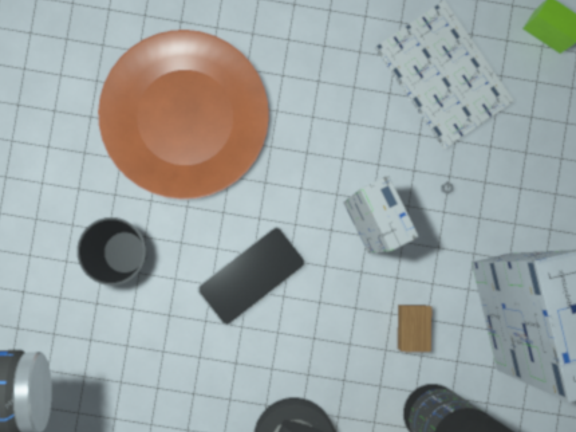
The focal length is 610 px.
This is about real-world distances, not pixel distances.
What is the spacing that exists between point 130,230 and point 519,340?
542 millimetres

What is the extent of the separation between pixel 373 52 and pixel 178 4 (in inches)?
11.63

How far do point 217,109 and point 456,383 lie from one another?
0.53 metres

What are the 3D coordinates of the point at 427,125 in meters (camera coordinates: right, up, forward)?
(0.207, 0.133, 0.920)

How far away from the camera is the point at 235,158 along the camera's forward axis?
0.89m

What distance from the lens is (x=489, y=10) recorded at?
36.95 inches

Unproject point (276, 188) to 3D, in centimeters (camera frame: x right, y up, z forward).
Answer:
(-1.7, 4.0, 90.4)

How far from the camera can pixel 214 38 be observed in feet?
2.94

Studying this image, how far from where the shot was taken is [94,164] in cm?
89.5

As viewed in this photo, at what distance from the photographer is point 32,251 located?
88.1 centimetres

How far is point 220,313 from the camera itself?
0.88 meters

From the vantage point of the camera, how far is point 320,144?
912 mm

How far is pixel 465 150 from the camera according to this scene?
36.22 inches
